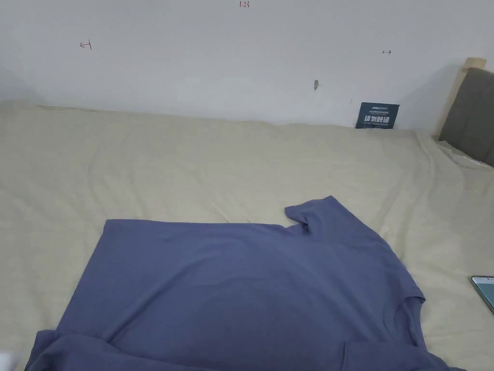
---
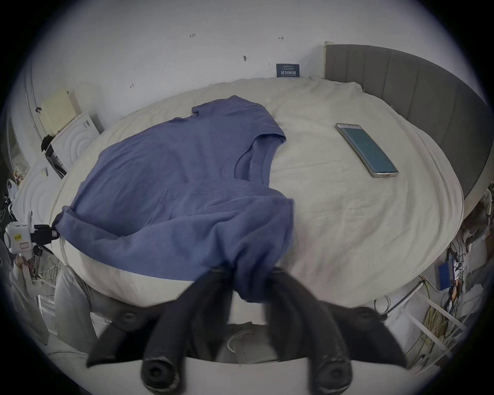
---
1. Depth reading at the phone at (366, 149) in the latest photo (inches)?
8.3
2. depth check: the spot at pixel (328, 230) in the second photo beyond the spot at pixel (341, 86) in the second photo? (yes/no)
No
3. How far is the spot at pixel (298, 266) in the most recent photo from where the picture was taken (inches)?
5.0
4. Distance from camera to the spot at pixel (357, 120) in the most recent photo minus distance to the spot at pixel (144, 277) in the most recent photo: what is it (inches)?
5.5
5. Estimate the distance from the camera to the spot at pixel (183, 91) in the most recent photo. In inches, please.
34.8
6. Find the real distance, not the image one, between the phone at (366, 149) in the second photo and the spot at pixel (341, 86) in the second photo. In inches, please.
20.6
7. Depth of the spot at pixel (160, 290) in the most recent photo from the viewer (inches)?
4.8
